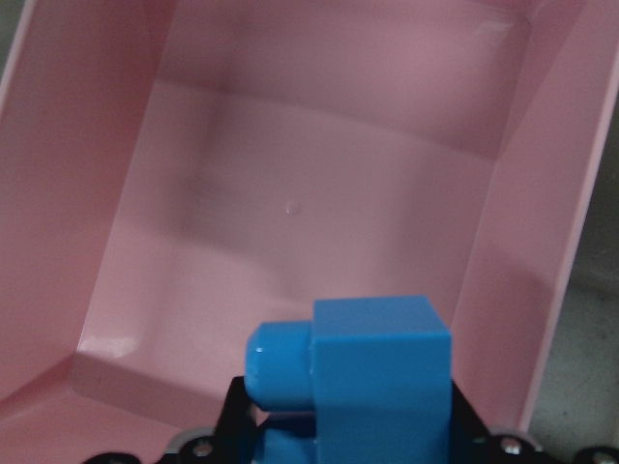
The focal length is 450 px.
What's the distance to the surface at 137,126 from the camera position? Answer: 28.8 cm
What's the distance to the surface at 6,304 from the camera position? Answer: 22.3 cm
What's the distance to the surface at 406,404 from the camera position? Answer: 12.5 cm
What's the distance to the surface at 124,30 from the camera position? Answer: 25.3 cm
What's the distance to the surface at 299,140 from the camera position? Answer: 27.9 cm
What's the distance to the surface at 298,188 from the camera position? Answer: 27.8 cm
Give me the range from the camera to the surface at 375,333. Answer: 12.5 cm
